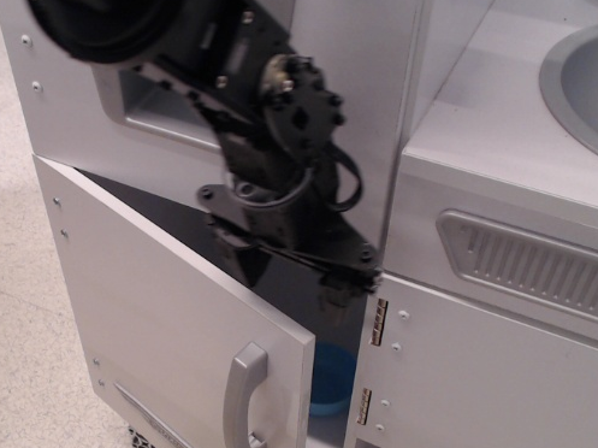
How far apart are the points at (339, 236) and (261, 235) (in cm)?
3.9
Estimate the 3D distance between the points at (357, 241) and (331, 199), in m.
0.028
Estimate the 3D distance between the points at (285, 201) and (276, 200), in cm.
0.4
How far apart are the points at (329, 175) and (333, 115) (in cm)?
4.7
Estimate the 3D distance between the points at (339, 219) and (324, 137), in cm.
6.0
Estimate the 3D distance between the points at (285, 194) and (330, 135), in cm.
3.2
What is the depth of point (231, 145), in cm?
30.7
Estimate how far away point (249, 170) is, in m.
0.317
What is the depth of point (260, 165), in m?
0.307
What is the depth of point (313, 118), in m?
0.296
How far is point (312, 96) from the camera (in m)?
0.288
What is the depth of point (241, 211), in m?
0.379
